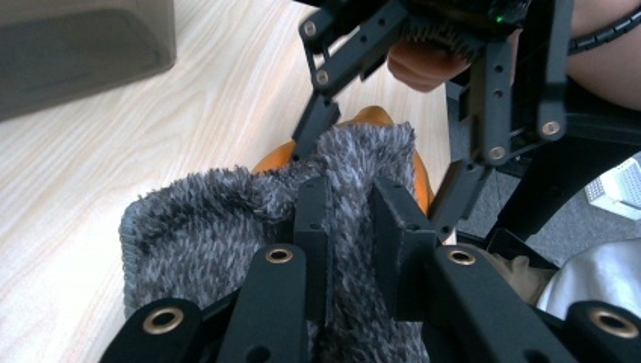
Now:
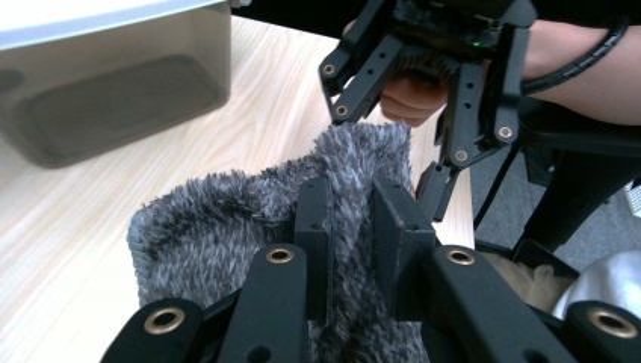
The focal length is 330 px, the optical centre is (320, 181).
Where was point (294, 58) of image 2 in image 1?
[256, 21]
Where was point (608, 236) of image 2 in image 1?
[567, 224]
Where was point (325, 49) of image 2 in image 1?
[294, 13]
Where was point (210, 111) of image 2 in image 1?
[151, 76]
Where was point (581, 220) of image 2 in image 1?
[555, 209]
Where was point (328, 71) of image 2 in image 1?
moved
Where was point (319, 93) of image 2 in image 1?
[288, 59]
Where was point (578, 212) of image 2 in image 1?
[553, 201]
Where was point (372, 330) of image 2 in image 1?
moved
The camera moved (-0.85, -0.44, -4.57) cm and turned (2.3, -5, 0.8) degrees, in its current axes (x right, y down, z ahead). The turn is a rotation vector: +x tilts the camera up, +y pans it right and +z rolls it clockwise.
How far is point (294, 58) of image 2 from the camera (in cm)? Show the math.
In image 1: (256, 21)
Lens distortion: small
Corrected for the turn = (256, 21) rotated by (-2.3, 5, -0.8) degrees = (284, 40)
Shift in y = 40 − 58 = -18 px
Pixels from centre = 40 − 181 = -141 px
Depth = (focal length × move down − pixels from centre × move ahead) / shift = (330 × (-0.44) − (-141) × (-4.57)) / (-18) = (-145.2 − 644.37) / (-18) = -789.57 / (-18) = 43.9 cm
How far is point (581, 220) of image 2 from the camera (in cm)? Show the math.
In image 1: (555, 209)
Lens distortion: small
Corrected for the turn = (555, 209) rotated by (-2.3, 5, -0.8) degrees = (603, 221)
Shift in x = 603 − 581 = 22 px
Pixels from centre = 603 − 320 = 283 px
Depth = (focal length × move right − pixels from centre × move ahead) / shift = (330 × (-0.85) − 283 × (-4.57)) / 22 = (-280.5 − (-1293.31)) / 22 = 1012.81 / 22 = 46.0 cm
